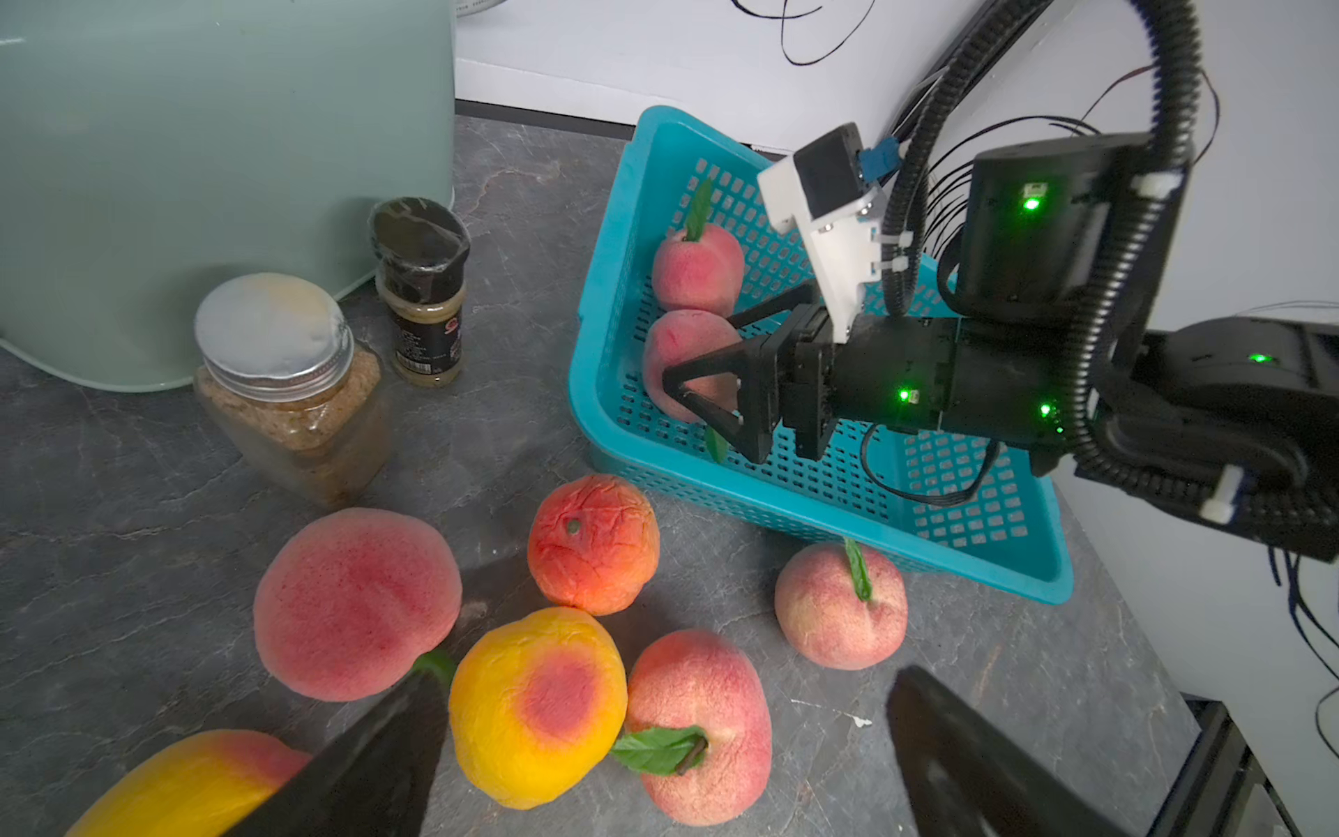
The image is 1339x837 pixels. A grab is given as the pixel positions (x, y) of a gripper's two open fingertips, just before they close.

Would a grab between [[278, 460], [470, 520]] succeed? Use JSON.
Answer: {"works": false, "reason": "slips"}

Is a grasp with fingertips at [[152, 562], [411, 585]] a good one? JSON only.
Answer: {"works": false, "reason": "finger_hits_object"}

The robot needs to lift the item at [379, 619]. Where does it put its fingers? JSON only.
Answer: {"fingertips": [[237, 674], [464, 536]]}

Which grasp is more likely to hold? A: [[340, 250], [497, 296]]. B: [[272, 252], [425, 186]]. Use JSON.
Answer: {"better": "A", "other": "misses"}

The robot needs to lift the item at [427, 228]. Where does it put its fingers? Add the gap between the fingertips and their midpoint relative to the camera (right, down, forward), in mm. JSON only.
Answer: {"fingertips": [[347, 271], [487, 286]], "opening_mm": 62, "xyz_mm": [-121, -67, 233]}

